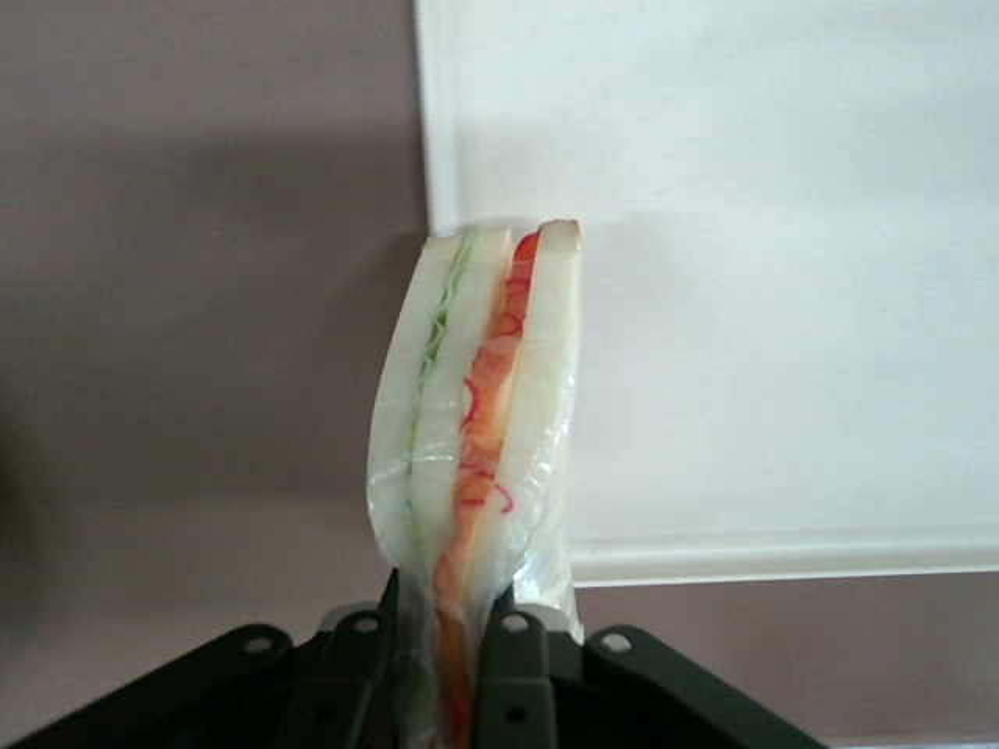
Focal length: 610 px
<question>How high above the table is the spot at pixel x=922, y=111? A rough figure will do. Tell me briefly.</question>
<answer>The spot at pixel x=922, y=111 is 0 cm above the table.</answer>
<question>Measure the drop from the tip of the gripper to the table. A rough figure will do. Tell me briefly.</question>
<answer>The tool tip's height over the table is 10 cm.</answer>
